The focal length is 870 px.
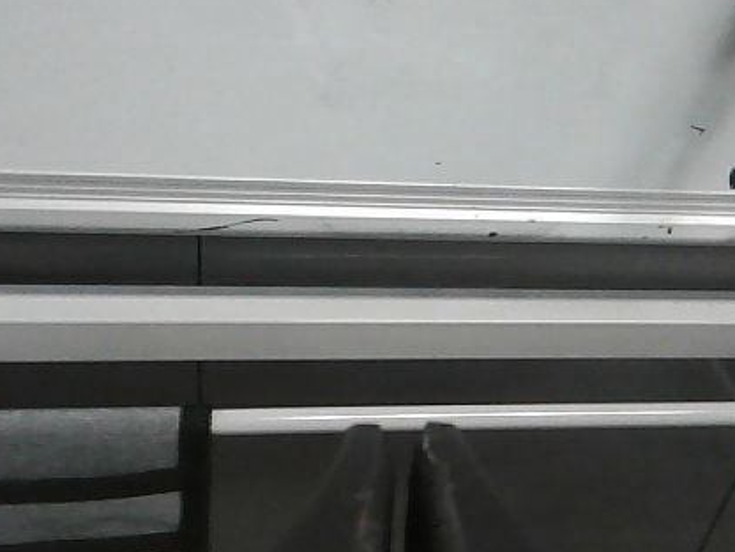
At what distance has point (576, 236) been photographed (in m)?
0.29

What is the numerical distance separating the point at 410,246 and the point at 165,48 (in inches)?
4.10

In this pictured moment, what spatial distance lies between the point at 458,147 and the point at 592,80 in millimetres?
46

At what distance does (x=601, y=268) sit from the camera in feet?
1.04

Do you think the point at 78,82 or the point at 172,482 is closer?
the point at 78,82

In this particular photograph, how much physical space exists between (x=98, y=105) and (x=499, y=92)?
4.63 inches

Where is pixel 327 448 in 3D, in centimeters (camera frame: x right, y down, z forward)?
(-1.6, 7.2, 37.0)

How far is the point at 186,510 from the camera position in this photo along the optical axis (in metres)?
0.36

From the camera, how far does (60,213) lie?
26.9 centimetres

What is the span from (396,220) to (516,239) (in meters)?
0.04

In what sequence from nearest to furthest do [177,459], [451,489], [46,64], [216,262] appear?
[451,489] < [46,64] < [216,262] < [177,459]

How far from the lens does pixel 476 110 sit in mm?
265

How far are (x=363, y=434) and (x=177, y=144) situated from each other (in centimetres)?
17.5

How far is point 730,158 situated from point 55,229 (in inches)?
8.62

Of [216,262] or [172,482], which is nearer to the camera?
[216,262]

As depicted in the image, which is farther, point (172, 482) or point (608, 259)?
point (172, 482)

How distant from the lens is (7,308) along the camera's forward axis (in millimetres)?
292

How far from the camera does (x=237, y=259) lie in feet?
0.97

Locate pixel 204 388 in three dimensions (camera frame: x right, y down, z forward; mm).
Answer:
(-61, 42, 334)

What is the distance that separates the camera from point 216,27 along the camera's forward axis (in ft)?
0.79

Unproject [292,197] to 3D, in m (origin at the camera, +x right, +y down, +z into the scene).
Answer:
(-0.024, -0.025, 0.278)

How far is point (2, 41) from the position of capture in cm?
23.8

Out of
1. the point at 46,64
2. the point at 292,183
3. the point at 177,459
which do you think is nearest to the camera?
the point at 46,64
